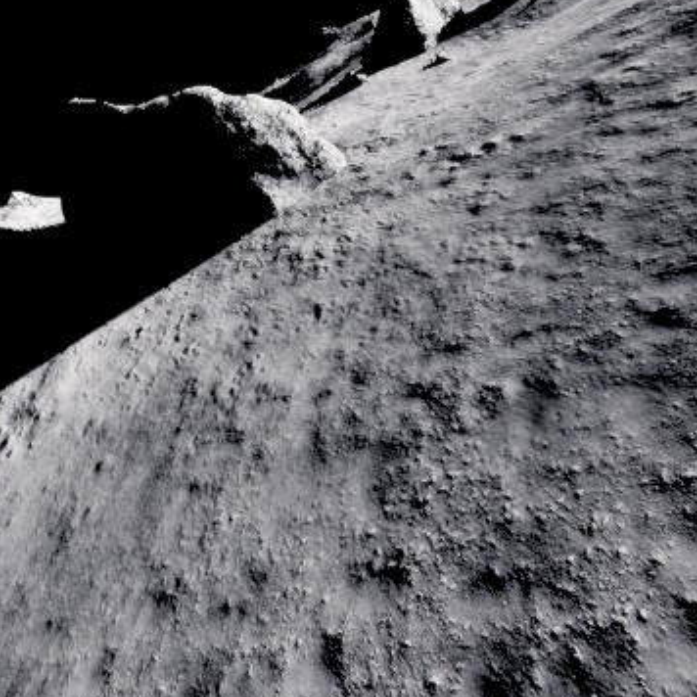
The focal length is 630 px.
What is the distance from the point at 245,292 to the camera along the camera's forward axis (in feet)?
64.0

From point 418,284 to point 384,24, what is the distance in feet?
172

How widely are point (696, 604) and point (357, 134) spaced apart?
30083 mm

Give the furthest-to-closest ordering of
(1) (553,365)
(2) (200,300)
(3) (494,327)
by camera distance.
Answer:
(2) (200,300) → (3) (494,327) → (1) (553,365)

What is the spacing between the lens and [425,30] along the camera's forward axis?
2224 inches

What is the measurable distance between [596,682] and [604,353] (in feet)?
13.6

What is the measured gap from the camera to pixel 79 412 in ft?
61.4

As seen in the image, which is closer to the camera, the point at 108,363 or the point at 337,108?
the point at 108,363

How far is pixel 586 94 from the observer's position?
53.9 feet

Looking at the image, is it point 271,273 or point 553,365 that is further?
point 271,273

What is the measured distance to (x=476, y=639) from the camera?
6.65 meters

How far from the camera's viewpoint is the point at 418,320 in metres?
12.3

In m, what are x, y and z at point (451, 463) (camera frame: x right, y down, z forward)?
(1.45, 1.50, 8.77)

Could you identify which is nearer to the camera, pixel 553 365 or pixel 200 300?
pixel 553 365

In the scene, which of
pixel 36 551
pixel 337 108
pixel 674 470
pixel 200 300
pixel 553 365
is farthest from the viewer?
pixel 337 108

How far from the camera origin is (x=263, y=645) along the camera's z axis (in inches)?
334

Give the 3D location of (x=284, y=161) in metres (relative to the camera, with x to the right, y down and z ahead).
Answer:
(-2.48, -7.61, 24.75)

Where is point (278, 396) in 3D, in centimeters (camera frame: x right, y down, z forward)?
(-133, 87, 1328)

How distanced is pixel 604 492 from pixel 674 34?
15420mm

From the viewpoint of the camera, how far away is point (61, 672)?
1058 cm

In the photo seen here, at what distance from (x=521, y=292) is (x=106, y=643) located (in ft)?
27.6

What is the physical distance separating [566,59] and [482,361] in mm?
16524

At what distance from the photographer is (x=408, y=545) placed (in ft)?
26.8
